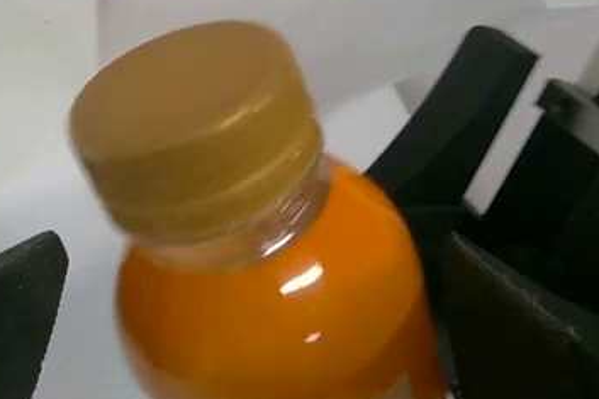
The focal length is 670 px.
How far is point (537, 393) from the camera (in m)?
0.093
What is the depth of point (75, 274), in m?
0.417
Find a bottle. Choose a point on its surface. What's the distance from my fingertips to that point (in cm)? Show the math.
Where the fingertips would meet: at (247, 247), depth ≈ 14.9 cm
Bottle: at (272, 314), depth ≈ 11.4 cm
Ahead = object depth - fingertip depth = 11.4 - 14.9 = -3.5 cm
Right of the fingertips ≈ 0.6 cm
Down from the fingertips ≈ 0.8 cm
Distance = √(ahead² + right² + down²) = √((-3.5)² + 0.6² + 0.8²) = 3.6 cm
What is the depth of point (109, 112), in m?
0.111
